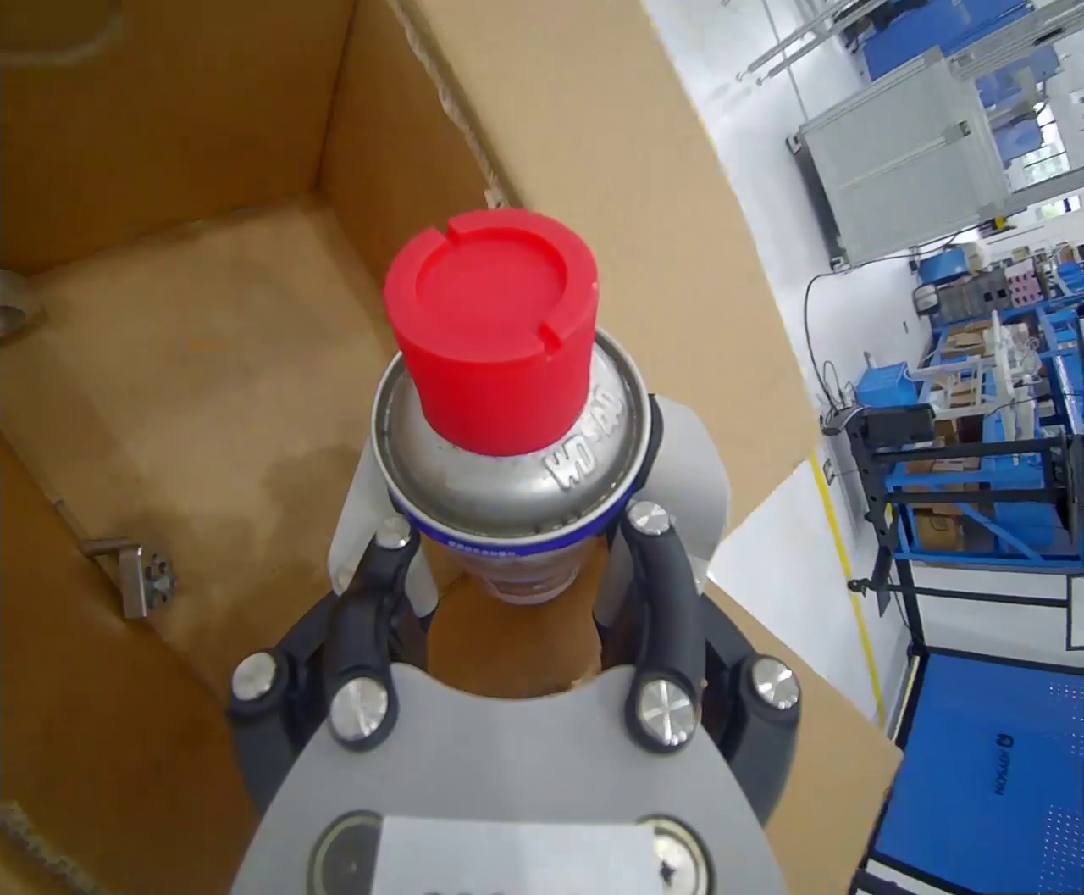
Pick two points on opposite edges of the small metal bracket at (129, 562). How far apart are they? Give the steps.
Physical size ≈ 4.3 cm
Edge pixels: (113, 537), (157, 606)
Size in pixels = √((157 - 113)² + (606 - 537)²) = 82 px
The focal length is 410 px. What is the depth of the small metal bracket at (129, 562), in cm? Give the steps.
Distance from the camera = focal length · physical size / size in pixels = 410 · 4.3 / 82 = 21.5 cm
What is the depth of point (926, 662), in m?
2.42
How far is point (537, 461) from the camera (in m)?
0.08
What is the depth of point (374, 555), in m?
0.08
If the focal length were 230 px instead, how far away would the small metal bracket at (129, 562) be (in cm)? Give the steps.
Distance from the camera = focal length · physical size / size in pixels = 230 · 4.3 / 82 = 12.1 cm
